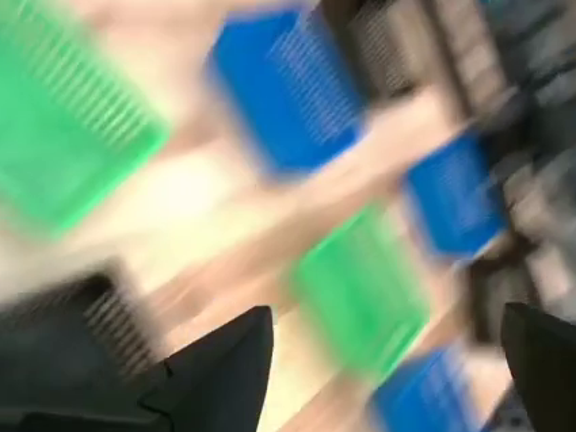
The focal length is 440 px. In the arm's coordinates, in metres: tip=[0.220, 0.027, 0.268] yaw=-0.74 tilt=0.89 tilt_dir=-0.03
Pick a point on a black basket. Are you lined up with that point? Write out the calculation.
Black basket: at (46, 354)
Going straight down, the gripper lands at: (93, 327)
Offset right in the picture ≈ -0.026 m
Offset up in the picture ≈ -0.017 m
Picture right, in the arm's axes = (cos(yaw), sin(yaw)) = (cos(-0.74), sin(-0.74)) = (0.738, -0.674)
Picture up, in the arm's axes = (-sin(yaw), cos(yaw)) = (0.674, 0.738)
Move = offset right × picture right + offset up × picture up = -0.026 × (0.738, -0.674) + (-0.017) × (0.674, 0.738) = (-0.031, 0.005) m
Goal = tip + move = (0.220, 0.027) + (-0.031, 0.005) = (0.189, 0.032) m
Distance to move = √((-0.031)² + 0.005²) = 0.031 m
Lined up (within 0.02 m)? 0.031 ≥ 0.02, so no
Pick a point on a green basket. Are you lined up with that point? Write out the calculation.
Green basket: at (31, 122)
Going straight down, the gripper lands at: (93, 327)
Offset right in the picture ≈ -0.052 m
Offset up in the picture ≈ 0.143 m
Picture right, in the arm's axes = (cos(yaw), sin(yaw)) = (cos(-0.74), sin(-0.74)) = (0.738, -0.674)
Picture up, in the arm's axes = (-sin(yaw), cos(yaw)) = (0.674, 0.738)
Move = offset right × picture right + offset up × picture up = -0.052 × (0.738, -0.674) + 0.143 × (0.674, 0.738) = (0.058, 0.141) m
Goal = tip + move = (0.220, 0.027) + (0.058, 0.141) = (0.278, 0.168) m
Distance to move = √(0.058² + 0.141²) = 0.152 m
Lined up (within 0.02 m)? 0.152 ≥ 0.02, so no
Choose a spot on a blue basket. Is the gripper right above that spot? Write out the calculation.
Blue basket: at (275, 58)
Going straight down, the gripper lands at: (93, 327)
Offset right in the picture ≈ 0.136 m
Offset up in the picture ≈ 0.271 m
Picture right, in the arm's axes = (cos(yaw), sin(yaw)) = (cos(-0.74), sin(-0.74)) = (0.738, -0.674)
Picture up, in the arm's axes = (-sin(yaw), cos(yaw)) = (0.674, 0.738)
Move = offset right × picture right + offset up × picture up = 0.136 × (0.738, -0.674) + 0.271 × (0.674, 0.738) = (0.283, 0.108) m
Goal = tip + move = (0.220, 0.027) + (0.283, 0.108) = (0.503, 0.135) m
Distance to move = √(0.283² + 0.108²) = 0.303 m
Lined up (within 0.02 m)? 0.303 ≥ 0.02, so no
